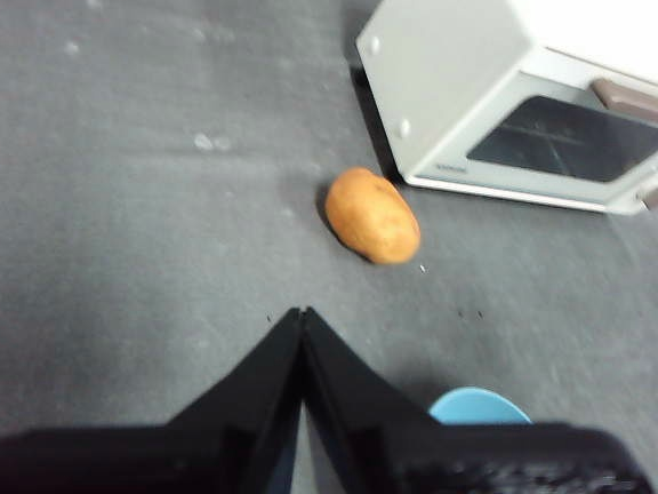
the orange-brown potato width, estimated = 6.4 centimeters
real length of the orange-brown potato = 9.3 centimeters
